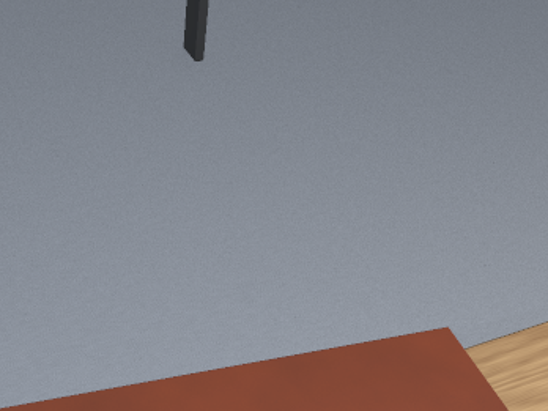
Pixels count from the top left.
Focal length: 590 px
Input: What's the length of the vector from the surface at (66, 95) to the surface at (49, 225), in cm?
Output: About 68.8 centimeters
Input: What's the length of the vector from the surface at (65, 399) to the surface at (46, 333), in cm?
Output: About 108.3 centimeters
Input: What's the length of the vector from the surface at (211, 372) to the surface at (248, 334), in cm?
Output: About 108.1 centimeters
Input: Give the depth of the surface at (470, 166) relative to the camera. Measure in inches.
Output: About 80.5 inches
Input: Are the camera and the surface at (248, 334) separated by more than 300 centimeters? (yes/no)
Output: No
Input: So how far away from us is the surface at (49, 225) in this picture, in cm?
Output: About 148.8 centimeters
